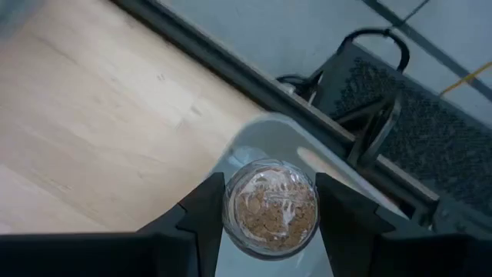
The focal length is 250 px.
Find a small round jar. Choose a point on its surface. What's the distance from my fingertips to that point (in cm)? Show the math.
Where the fingertips would meet: pixel (271, 181), depth: about 10.9 cm
Small round jar: pixel (270, 216), depth: about 8.7 cm
Forward = object depth - fingertip depth = 8.7 - 10.9 = -2.2 cm
Right of the fingertips: about -0.2 cm
Down from the fingertips: about 0.9 cm
Distance = sqrt(forward^2 + right^2 + down^2) = sqrt((-2.2)^2 + (-0.2)^2 + 0.9^2) = 2.4 cm
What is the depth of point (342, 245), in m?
0.079
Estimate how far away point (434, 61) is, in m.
1.387
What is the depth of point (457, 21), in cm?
147.3
